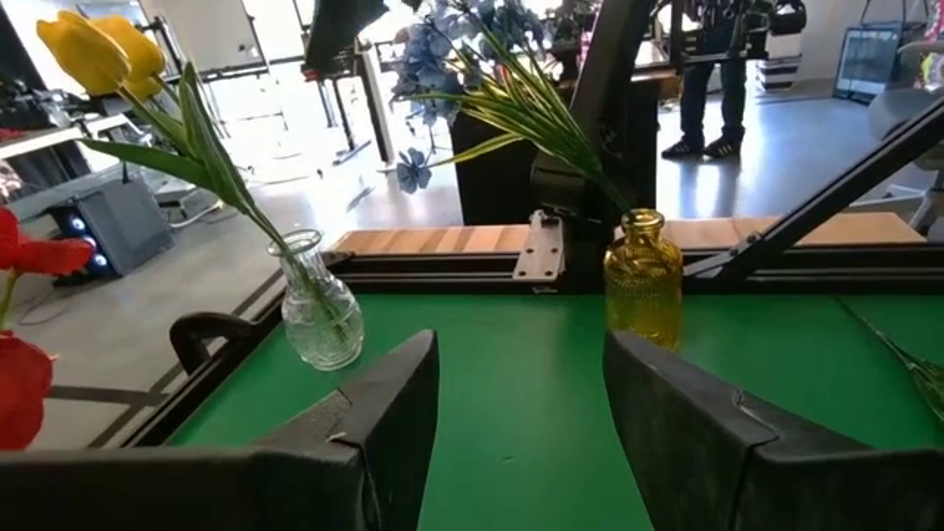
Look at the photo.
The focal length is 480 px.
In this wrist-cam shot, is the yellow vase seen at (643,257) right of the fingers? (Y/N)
Y
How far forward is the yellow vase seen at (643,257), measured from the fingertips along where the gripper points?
I'd say 263 millimeters.
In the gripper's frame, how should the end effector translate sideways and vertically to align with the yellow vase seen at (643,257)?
Move the gripper 121 millimeters to the right and 64 millimeters down.
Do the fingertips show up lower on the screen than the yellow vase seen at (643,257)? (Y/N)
Y.
